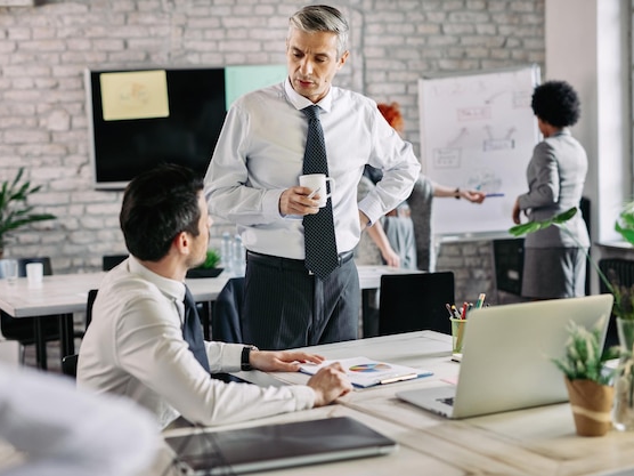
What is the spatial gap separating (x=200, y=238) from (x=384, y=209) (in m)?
1.48

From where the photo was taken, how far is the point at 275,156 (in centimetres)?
300

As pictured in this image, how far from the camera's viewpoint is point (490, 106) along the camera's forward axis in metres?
6.41

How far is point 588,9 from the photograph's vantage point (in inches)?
236

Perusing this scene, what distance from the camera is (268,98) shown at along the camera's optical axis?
120 inches

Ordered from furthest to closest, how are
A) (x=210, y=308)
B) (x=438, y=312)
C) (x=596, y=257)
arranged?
(x=596, y=257), (x=210, y=308), (x=438, y=312)

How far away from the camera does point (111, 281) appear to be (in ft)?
6.12

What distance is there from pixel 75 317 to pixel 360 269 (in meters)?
2.60

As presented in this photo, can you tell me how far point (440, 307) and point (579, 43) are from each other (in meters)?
3.07

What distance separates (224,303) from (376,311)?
5.03 feet

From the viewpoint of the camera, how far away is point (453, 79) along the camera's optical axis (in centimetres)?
647

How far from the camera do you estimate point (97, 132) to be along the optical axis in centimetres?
640

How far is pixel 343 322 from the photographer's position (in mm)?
3010

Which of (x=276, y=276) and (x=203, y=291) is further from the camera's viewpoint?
(x=203, y=291)

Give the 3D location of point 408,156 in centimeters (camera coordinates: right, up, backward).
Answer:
(34, 30, -340)

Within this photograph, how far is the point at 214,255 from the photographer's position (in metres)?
4.73

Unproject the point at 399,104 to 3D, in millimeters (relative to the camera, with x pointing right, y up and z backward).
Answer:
(613, 989, -6823)

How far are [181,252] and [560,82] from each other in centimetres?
359

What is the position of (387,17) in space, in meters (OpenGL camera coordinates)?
(0.52, 1.62, -6.79)

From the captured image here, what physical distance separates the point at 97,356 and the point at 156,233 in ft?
0.89

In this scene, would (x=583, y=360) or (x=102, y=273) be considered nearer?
(x=583, y=360)

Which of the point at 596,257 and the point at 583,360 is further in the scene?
the point at 596,257

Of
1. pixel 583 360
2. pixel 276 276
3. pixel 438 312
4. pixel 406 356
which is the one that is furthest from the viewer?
pixel 438 312
